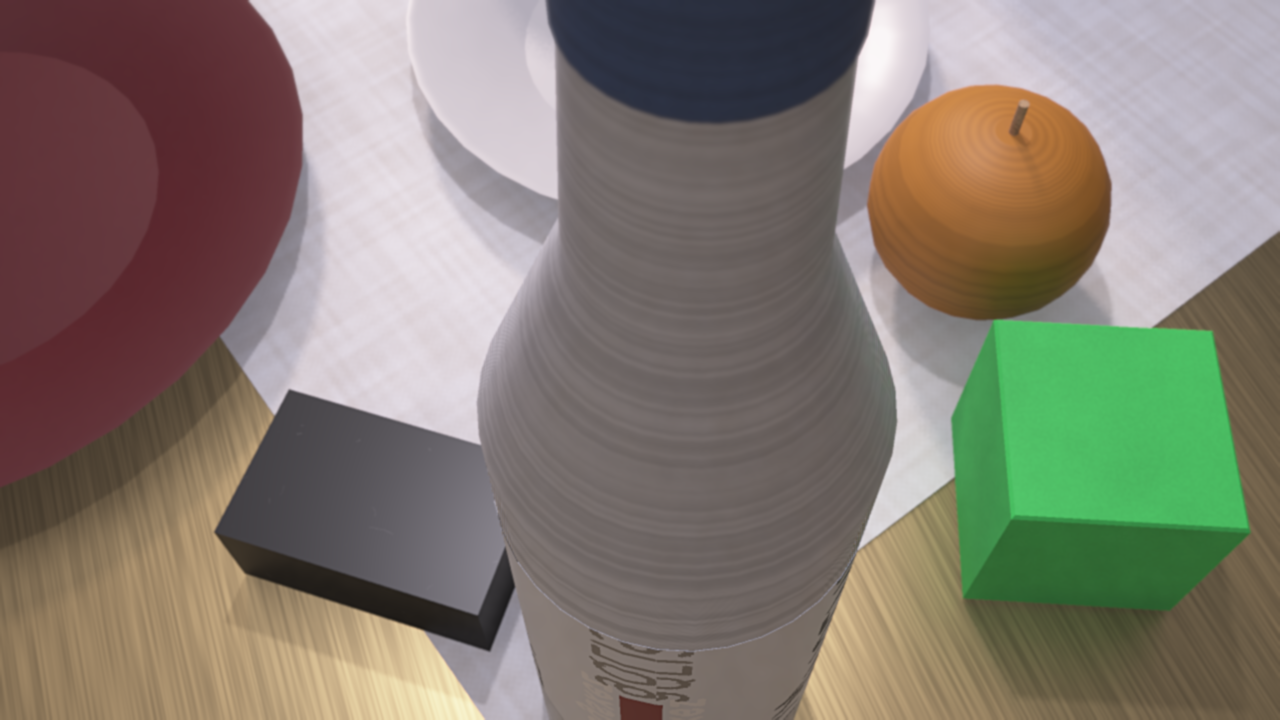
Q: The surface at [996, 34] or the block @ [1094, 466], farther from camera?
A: surface at [996, 34]
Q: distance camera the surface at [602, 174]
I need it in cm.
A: 12.3
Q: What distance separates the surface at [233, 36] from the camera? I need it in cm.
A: 38.7
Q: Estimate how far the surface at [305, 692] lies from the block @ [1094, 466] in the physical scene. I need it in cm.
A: 18.6
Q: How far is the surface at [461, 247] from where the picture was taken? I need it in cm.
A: 36.6
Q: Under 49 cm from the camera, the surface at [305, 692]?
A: yes
